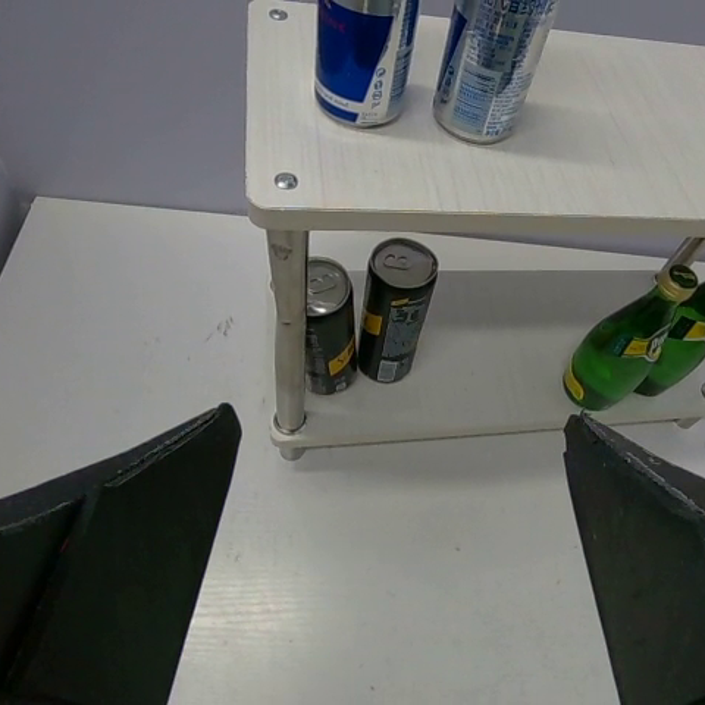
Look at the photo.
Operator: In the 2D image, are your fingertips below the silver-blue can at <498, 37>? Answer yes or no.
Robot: Yes.
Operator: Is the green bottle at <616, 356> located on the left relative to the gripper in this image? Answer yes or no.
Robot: no
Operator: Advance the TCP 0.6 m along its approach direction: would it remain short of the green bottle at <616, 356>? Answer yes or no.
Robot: no
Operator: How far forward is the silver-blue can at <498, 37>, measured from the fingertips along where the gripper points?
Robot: Roughly 0.231 m ahead of the tips.
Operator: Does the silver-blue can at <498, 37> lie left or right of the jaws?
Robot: Should be right.
